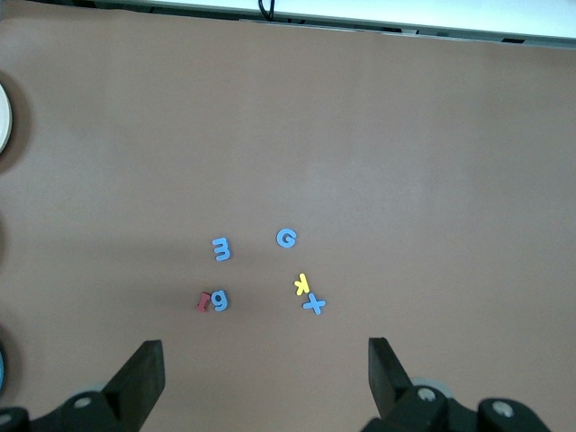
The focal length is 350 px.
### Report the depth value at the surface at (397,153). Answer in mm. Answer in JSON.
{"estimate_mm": 592}

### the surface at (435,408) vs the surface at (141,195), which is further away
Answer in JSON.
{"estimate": "surface at (141,195)"}

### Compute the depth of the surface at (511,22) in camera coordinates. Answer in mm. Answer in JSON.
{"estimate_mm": 583}

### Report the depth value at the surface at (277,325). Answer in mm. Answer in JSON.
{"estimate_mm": 591}

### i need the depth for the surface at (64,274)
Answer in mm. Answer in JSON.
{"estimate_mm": 592}

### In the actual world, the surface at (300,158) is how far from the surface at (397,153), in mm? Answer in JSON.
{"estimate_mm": 166}

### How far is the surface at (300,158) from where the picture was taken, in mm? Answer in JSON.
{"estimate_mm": 592}

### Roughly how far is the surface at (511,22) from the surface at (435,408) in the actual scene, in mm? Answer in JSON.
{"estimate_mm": 703}

